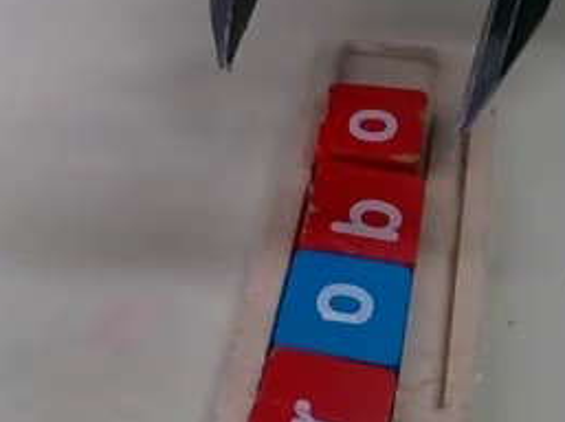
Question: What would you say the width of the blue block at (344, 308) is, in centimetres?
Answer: 3.0 cm

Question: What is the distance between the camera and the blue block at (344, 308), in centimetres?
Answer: 21.7 cm

